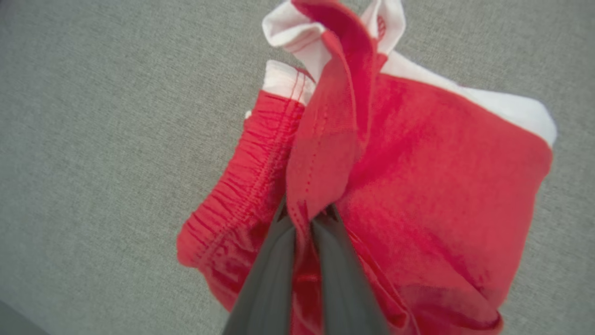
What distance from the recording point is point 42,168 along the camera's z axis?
0.509ft

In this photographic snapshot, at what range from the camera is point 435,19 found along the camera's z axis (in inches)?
5.47

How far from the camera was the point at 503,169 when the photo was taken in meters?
0.131

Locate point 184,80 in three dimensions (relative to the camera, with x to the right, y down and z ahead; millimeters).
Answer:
(-72, -55, 145)

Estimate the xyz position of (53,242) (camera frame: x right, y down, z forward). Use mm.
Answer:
(-179, 56, 158)

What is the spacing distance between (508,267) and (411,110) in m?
0.110

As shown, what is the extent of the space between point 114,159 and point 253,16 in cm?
13.1

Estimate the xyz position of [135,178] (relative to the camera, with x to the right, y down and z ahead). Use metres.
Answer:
(-0.106, 0.008, 0.148)

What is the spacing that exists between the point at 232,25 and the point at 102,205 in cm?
14.8

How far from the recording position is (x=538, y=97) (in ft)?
0.439

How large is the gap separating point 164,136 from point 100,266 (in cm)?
10.5

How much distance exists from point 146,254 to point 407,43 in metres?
0.215

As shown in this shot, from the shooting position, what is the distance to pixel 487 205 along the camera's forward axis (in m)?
0.131

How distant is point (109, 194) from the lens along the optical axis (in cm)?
15.0

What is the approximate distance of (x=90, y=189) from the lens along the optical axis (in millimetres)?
152

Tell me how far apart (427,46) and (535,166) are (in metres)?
0.097

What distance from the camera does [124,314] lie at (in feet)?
0.513

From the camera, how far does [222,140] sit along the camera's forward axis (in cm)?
14.3
